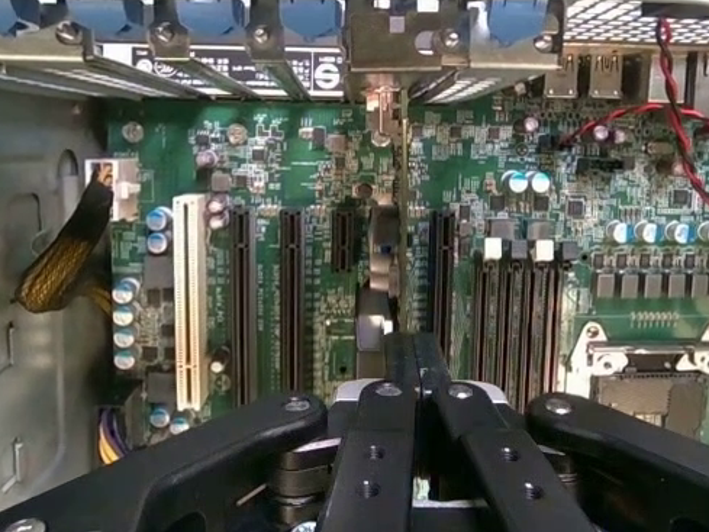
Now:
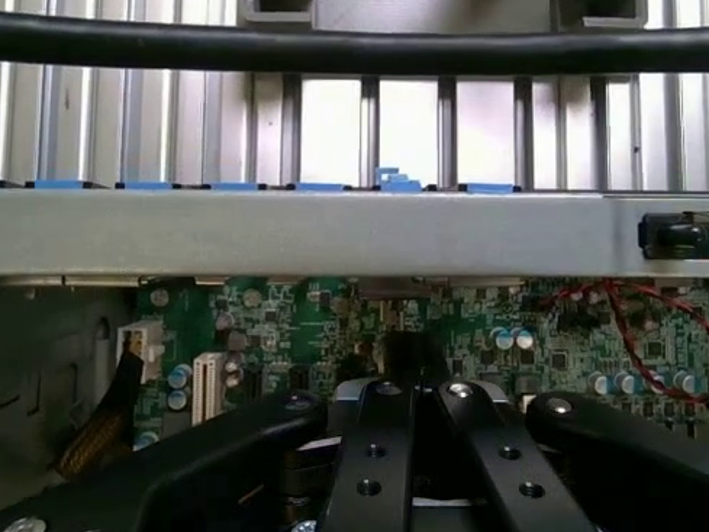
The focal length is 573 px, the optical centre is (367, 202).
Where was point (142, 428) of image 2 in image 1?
[122, 274]
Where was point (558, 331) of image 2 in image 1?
[577, 175]
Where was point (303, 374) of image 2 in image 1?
[295, 216]
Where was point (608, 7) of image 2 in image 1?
out of view
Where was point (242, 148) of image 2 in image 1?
out of view
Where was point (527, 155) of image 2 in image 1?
out of view
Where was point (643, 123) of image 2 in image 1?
out of view
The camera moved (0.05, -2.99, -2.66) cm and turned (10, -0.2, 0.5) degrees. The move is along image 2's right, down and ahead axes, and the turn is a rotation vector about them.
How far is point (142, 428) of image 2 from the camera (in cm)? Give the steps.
Same point in image 1: (122, 274)
Lens distortion: small
With the camera's turn undone = (122, 274) rotated by (-10, 0.2, -0.5) degrees = (116, 381)
Shift in y = 381 - 428 = -47 px
Pixels from centre = 381 - 202 = 179 px
Depth = (focal length * move down - pixels from centre * move ahead) / shift = (573 * (-2.99) - 179 * (-2.66)) / (-47) = (-1713.27 - (-476.14)) / (-47) = -1237.13 / (-47) = 26.3 cm
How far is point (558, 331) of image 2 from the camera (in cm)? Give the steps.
Same point in image 1: (577, 175)
Lens distortion: small
With the camera's turn undone = (577, 175) rotated by (-10, 0.2, -0.5) degrees = (581, 274)
Shift in y = 274 - 331 = -57 px
Pixels from centre = 274 - 202 = 72 px
Depth = (focal length * move down - pixels from centre * move ahead) / shift = (573 * (-2.99) - 72 * (-2.66)) / (-57) = (-1713.27 - (-191.52)) / (-57) = -1521.75 / (-57) = 26.7 cm
